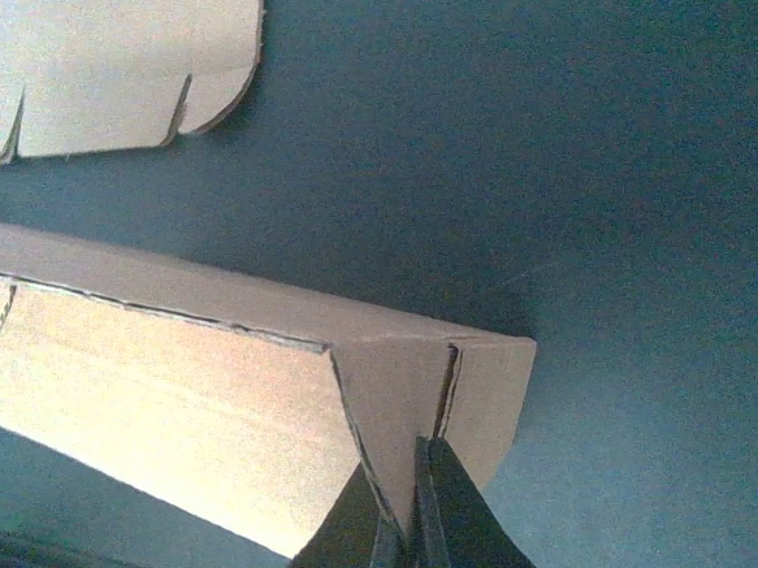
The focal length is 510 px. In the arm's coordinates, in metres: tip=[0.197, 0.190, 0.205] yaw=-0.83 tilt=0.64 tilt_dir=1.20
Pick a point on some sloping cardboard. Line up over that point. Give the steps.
Sloping cardboard: at (117, 61)
Spot straight below the gripper: (522, 386)
Gap right in the image ≈ -0.308 m
Gap up in the image ≈ 0.250 m
Image right, in the arm's axes = (cos(yaw), sin(yaw)) = (cos(-0.83), sin(-0.83)) = (0.675, -0.738)
Image up, in the arm's axes = (-sin(yaw), cos(yaw)) = (0.738, 0.675)
Move = gap right × image right + gap up × image up = -0.308 × (0.675, -0.738) + 0.250 × (0.738, 0.675) = (-0.023, 0.396) m
Target = tip + move = (0.197, 0.190) + (-0.023, 0.396) = (0.174, 0.586) m
Distance to move = √((-0.023)² + 0.396²) = 0.397 m
Lined up before the move (within 0.02 m)? 0.397 ≥ 0.02, so no
